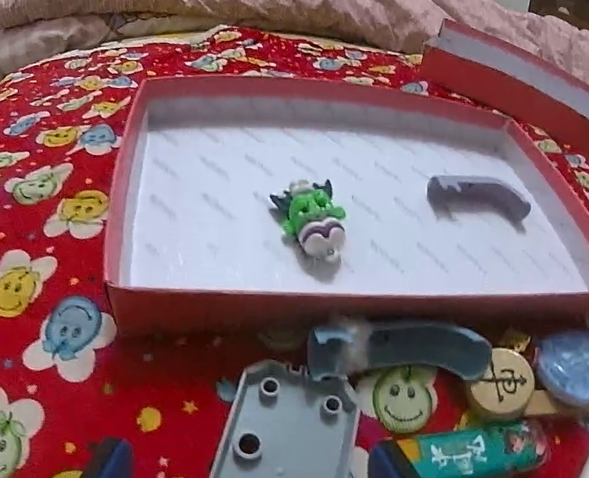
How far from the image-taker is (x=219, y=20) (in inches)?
26.77

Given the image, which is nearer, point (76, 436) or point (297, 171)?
point (76, 436)

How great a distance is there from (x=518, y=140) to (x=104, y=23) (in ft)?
2.305

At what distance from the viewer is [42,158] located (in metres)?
0.235

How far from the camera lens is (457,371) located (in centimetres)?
15.5

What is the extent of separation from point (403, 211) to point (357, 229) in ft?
0.123

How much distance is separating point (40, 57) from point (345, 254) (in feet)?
2.420

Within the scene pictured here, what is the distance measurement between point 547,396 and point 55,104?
0.421 metres

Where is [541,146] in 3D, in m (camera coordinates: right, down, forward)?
(0.248, -0.107, 0.358)

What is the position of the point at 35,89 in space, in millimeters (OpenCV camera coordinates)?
(-283, -191, 386)

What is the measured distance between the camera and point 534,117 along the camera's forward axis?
44.6cm

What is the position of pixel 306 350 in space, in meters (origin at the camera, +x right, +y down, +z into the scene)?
(0.005, 0.044, 0.160)

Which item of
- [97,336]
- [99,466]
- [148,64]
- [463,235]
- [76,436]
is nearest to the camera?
[99,466]

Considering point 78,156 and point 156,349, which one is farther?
point 78,156

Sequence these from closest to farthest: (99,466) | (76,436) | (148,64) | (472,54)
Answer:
1. (99,466)
2. (76,436)
3. (148,64)
4. (472,54)

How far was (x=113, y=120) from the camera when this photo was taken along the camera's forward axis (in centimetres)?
27.0

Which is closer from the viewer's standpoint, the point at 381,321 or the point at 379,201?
the point at 381,321

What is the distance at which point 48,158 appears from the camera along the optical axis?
23.4 cm

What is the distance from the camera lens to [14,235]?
0.179 metres

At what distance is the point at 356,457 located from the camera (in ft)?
0.438

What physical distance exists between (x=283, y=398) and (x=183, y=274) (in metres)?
0.070

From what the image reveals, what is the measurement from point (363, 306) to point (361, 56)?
517mm

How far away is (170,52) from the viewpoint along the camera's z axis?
45.1 cm
